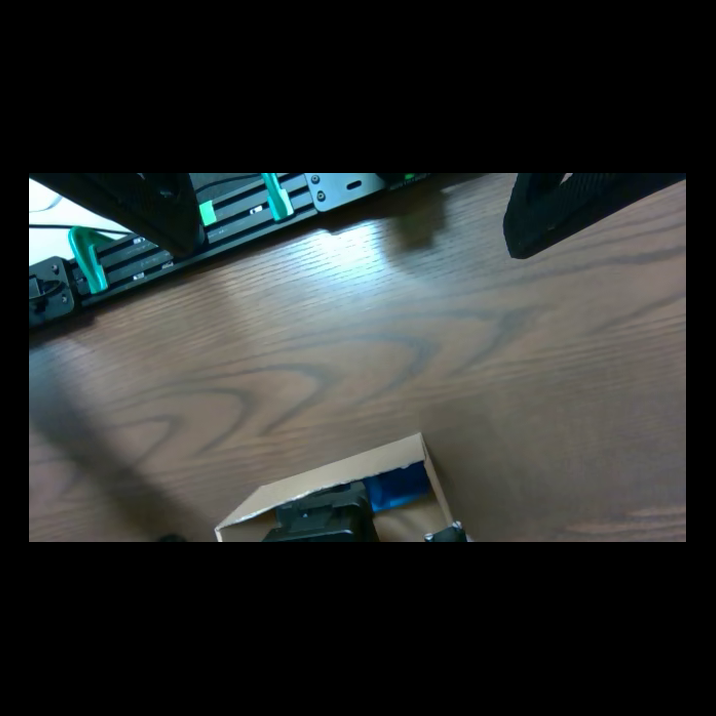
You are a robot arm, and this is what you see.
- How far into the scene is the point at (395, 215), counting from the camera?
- 35.7cm
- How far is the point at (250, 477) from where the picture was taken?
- 38.1cm
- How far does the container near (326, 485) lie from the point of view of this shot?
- 28.4cm
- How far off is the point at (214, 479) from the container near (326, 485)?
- 17.7cm
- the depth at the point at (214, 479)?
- 38.7cm
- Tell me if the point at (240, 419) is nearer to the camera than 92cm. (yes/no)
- Yes
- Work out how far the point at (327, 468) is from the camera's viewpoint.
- 34.6cm
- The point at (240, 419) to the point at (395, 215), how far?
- 28.5cm
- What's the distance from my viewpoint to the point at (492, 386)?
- 34.5cm
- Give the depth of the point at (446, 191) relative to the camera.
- 35.0cm
